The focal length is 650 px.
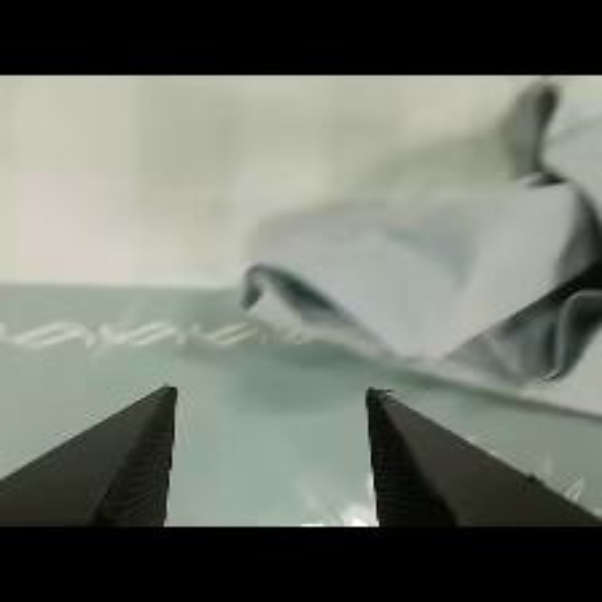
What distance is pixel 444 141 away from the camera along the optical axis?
11.76 inches

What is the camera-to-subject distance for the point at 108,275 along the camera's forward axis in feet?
0.76

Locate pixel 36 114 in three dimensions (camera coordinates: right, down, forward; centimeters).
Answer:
(-8.1, -6.5, 21.3)

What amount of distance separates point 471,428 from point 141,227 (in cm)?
20.0

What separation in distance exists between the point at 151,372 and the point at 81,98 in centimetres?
10.0

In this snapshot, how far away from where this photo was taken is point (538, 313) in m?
0.34

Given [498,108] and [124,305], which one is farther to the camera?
[498,108]

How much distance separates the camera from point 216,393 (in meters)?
0.26

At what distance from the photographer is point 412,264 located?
0.30 m

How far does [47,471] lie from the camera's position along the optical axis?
0.08 metres

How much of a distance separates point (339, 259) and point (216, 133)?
0.07m

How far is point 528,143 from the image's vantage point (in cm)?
32.5

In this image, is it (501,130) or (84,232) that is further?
(501,130)

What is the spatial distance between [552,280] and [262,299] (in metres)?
0.18

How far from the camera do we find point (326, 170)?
270 mm

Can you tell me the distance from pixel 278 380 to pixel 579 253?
7.65 inches

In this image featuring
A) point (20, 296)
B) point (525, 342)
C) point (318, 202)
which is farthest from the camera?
point (525, 342)

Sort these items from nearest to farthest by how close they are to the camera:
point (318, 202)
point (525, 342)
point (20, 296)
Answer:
point (20, 296)
point (318, 202)
point (525, 342)

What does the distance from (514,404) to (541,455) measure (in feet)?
0.14

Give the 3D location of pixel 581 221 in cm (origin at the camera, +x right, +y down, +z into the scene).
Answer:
(16.4, -4.9, 35.2)

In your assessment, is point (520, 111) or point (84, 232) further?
point (520, 111)

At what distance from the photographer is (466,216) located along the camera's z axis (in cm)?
31.1

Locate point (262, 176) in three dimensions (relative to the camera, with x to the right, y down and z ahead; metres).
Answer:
(-0.007, -0.054, 0.256)
